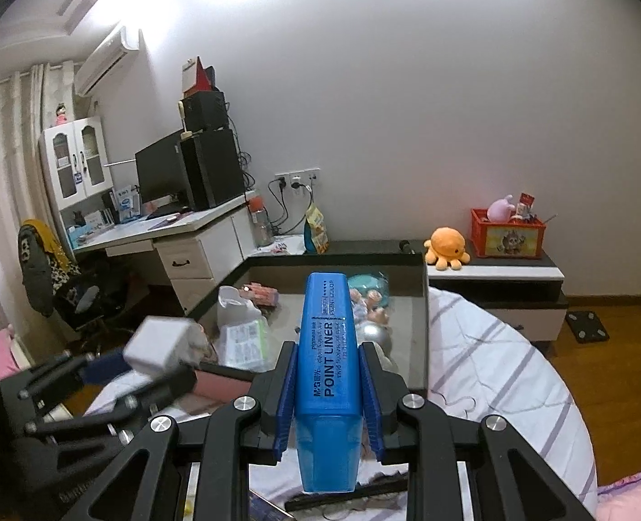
<question>What distance separates the point at <368, 241> from the camera? [centimetres] Round it.</question>
<answer>140</answer>
<question>Guess how far the point at <500, 235> is from the lens. [centimetres] Round it.</question>
<answer>99</answer>
<question>For the point at <273, 244> and the point at <196, 218>, which is farther from the camera?</question>
<answer>point at <273, 244></answer>
